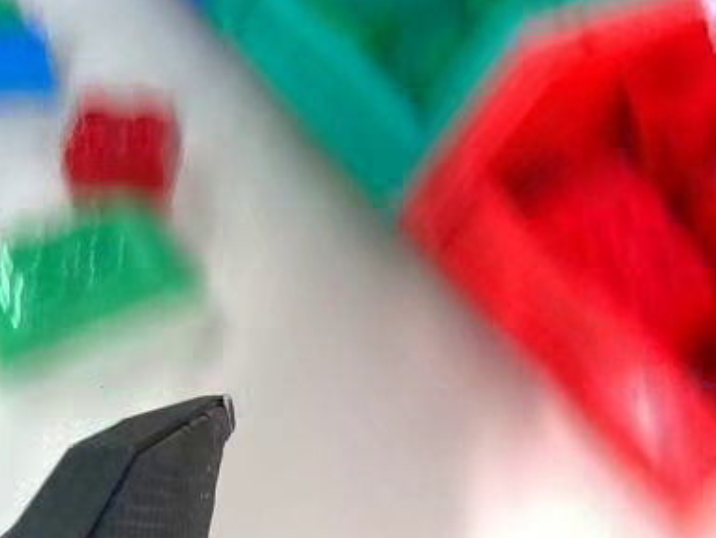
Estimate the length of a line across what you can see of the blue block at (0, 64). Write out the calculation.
Real size ≈ 2.4 cm
Edges: (0, 29), (0, 100)
Size in pixels = 100 − 29 = 71 px
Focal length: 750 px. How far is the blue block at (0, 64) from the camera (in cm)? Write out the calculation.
Depth = focal length × real size / size in pixels = 750 × 2.4 / 71 = 25.4 cm
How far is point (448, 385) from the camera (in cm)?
22.6
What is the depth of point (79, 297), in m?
0.206
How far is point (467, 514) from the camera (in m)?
0.206
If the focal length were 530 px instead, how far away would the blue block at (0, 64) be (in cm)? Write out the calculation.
Depth = focal length × real size / size in pixels = 530 × 2.4 / 71 = 17.9 cm
